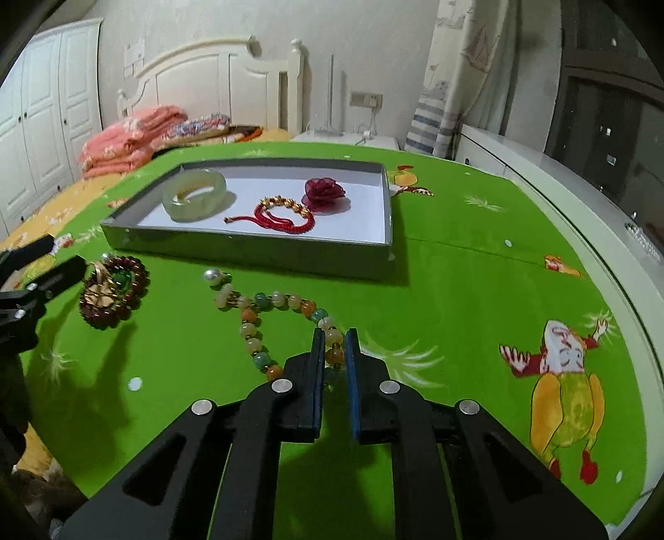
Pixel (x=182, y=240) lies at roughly 18.1 centimeters from the camera.
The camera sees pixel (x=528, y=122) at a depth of 64.8 centimeters.
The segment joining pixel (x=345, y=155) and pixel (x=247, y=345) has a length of 37.3 centimeters.
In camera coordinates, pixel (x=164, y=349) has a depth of 13.3 centimeters.
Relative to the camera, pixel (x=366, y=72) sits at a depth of 104.1 centimeters.
